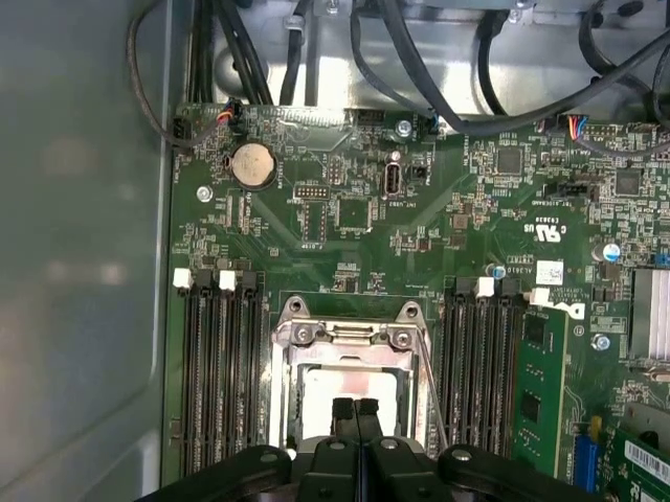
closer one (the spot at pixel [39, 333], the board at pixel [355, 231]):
The spot at pixel [39, 333]
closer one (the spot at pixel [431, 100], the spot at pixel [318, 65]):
The spot at pixel [431, 100]
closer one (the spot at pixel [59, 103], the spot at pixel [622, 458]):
The spot at pixel [59, 103]
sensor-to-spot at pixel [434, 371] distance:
7.8 inches
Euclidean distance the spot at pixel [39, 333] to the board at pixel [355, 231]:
5.1 inches
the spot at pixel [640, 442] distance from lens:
6.5 inches
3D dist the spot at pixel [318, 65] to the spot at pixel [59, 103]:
5.1 inches
